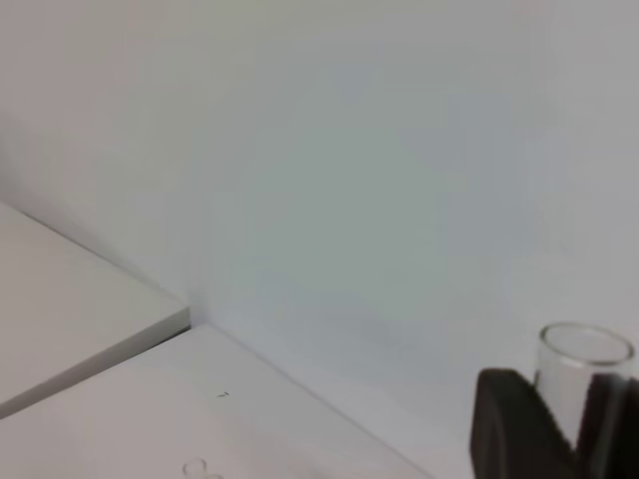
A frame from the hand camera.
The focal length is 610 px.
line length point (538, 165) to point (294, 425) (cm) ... 38.7
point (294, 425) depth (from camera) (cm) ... 65.9
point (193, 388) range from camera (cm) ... 70.1
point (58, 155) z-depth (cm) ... 93.0
